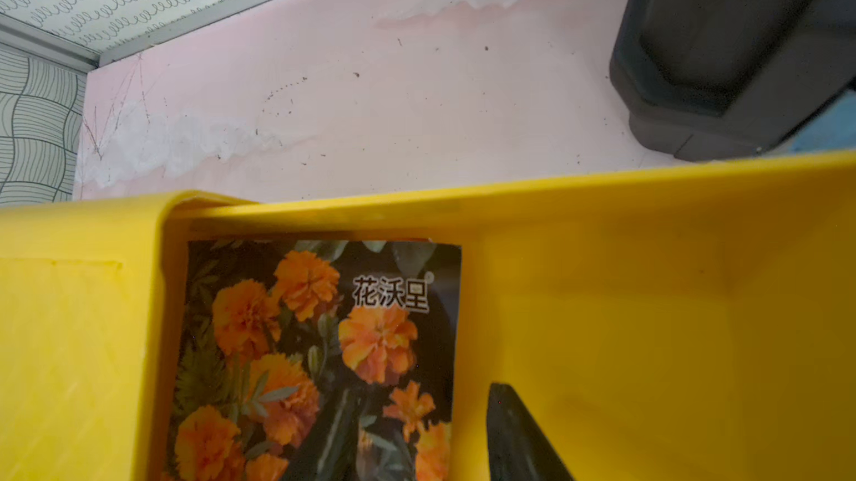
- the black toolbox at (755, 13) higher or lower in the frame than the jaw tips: Higher
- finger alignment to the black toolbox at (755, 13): Right: 3.3 in, then up: 3.3 in
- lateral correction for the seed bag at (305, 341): Left
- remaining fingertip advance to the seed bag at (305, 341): 1.0 in
